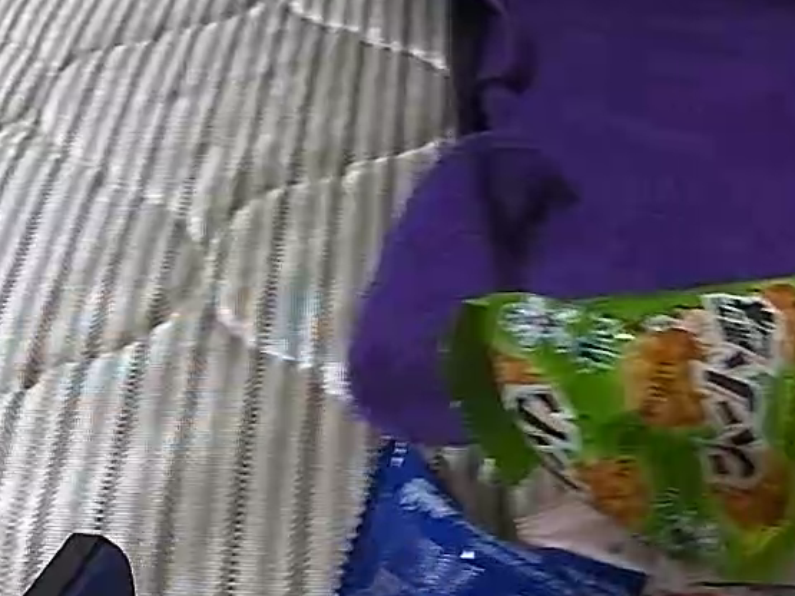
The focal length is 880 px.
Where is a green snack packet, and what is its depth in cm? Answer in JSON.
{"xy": [701, 413], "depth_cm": 15.5}
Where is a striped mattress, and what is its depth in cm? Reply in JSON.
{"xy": [56, 277], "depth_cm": 23.4}
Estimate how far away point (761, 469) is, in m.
0.157
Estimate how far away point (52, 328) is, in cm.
22.2
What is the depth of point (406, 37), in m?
0.318
